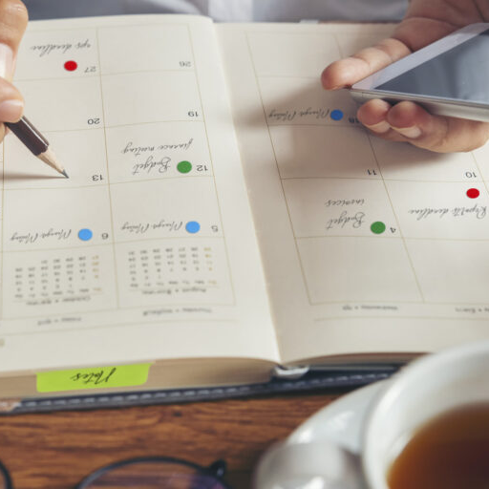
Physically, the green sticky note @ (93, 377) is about 4.1 centimeters in length.
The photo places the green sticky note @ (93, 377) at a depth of 31.8 centimeters.
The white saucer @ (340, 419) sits 28.8 centimeters from the camera.
